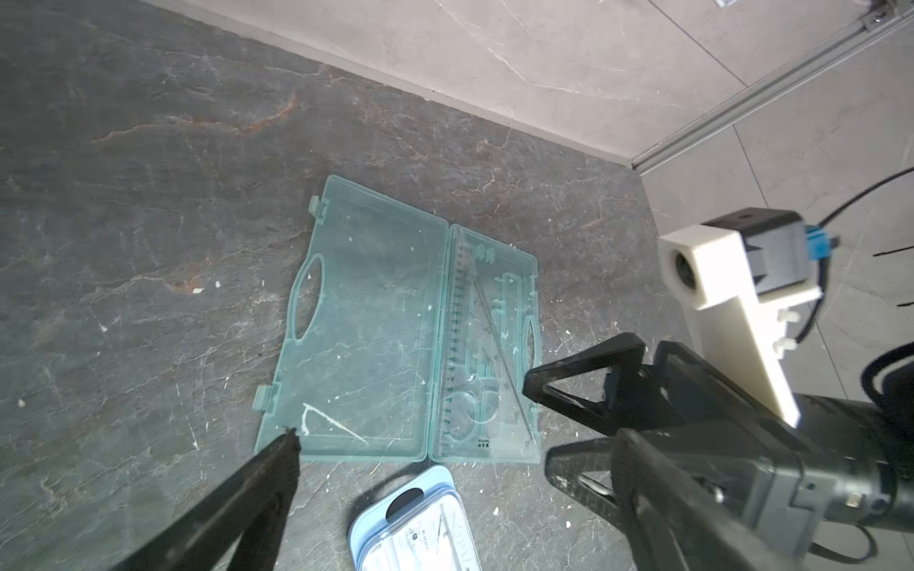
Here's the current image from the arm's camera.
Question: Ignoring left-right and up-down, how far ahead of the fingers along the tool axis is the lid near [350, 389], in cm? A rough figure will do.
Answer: 16 centimetres

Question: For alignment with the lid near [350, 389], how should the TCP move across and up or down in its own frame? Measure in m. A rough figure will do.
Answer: left: 0.10 metres / down: 0.14 metres

